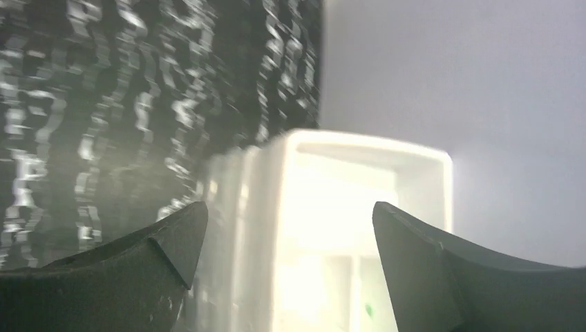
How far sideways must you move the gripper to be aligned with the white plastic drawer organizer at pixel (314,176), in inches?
1.0 in right

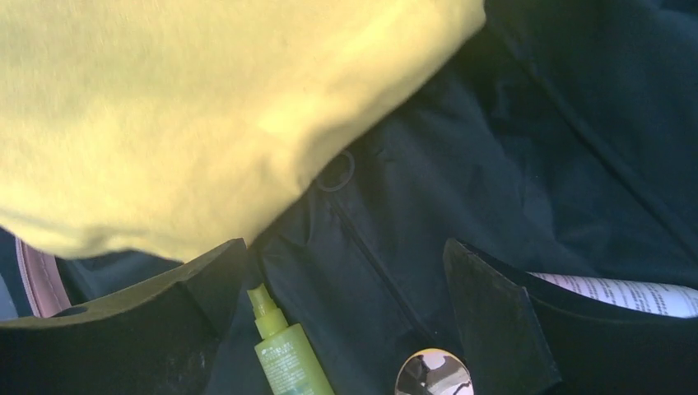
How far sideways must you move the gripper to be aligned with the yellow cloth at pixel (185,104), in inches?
3.4 in left

